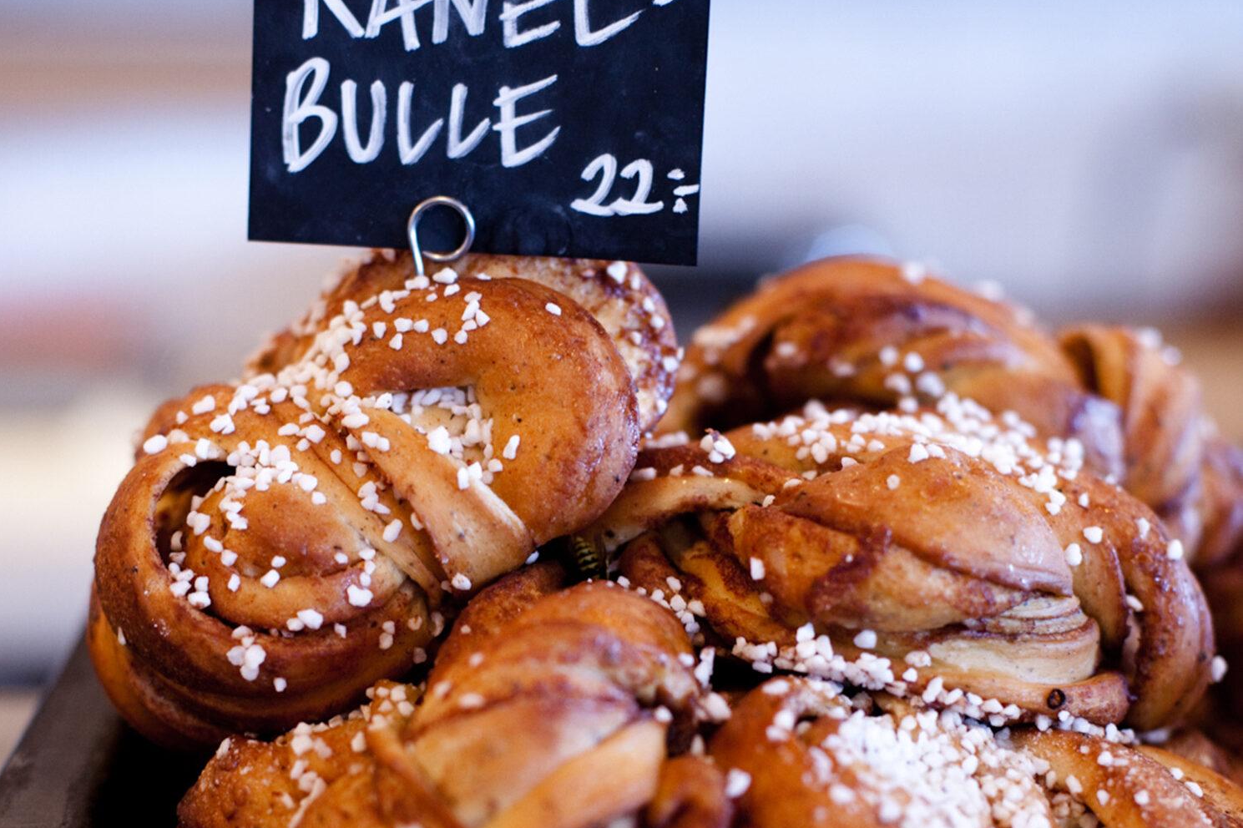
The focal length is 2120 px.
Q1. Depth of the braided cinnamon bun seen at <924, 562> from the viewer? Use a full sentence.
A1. Looking through the camera, the braided cinnamon bun seen at <924, 562> is about 0.335 m away.

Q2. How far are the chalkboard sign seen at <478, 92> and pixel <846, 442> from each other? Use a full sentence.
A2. Between the chalkboard sign seen at <478, 92> and pixel <846, 442>, the distance is 0.087 m.

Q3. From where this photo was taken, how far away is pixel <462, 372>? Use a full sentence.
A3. The estimated depth of pixel <462, 372> from the camera is 0.352 m.

